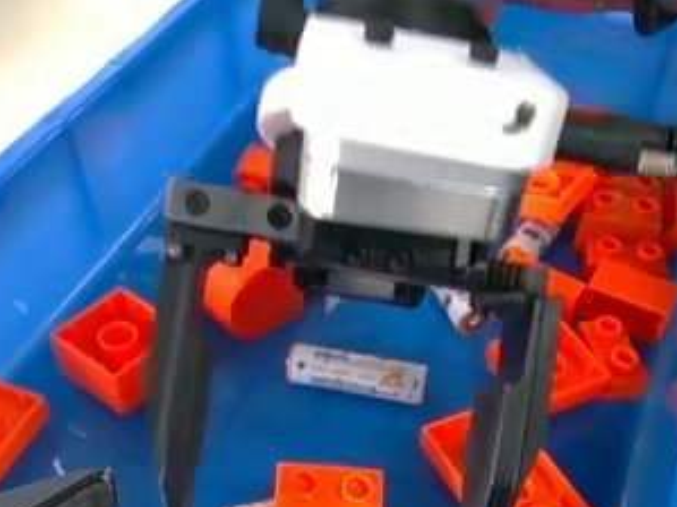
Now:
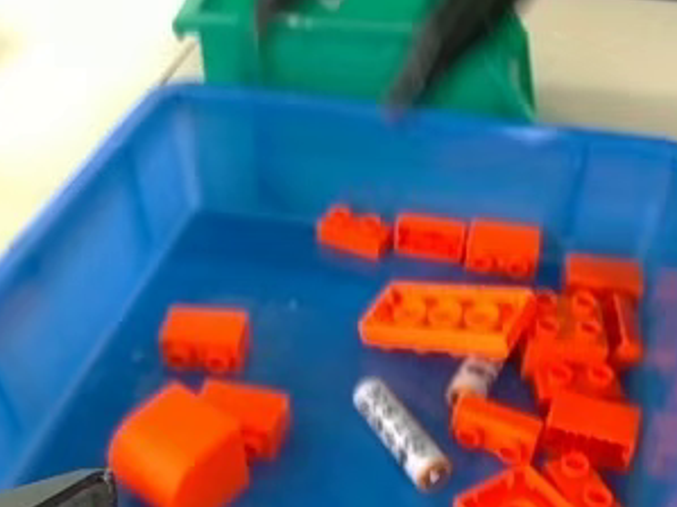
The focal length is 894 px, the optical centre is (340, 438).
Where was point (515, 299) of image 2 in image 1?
[577, 172]
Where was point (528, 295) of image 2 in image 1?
[592, 170]
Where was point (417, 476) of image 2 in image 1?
[458, 319]
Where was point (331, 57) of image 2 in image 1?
out of view
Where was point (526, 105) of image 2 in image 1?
out of view
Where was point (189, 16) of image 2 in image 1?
out of view
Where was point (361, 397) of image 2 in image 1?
hidden
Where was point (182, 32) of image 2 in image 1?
out of view
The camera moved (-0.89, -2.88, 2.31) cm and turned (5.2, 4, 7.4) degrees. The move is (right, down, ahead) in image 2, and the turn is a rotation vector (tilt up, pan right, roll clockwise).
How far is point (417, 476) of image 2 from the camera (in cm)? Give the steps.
Match in image 1: (458, 319)
Lens distortion: small
With the camera's turn undone = (458, 319) rotated by (-5.2, -4, -7.4) degrees = (384, 391)
Parallax in y = 391 − 476 = -85 px
Pixels from centre = 391 − 438 = -47 px
Depth = (focal length × move down − pixels from centre × move ahead) / parallax = (894 × (-2.88) − (-47) × 2.31) / (-85) = (-2574.72 − (-108.57)) / (-85) = -2466.15 / (-85) = 29.0 cm
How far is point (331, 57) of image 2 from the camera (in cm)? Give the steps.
Match in image 1: out of view, so can't triangulate
Estimated depth ≈ 39.3 cm
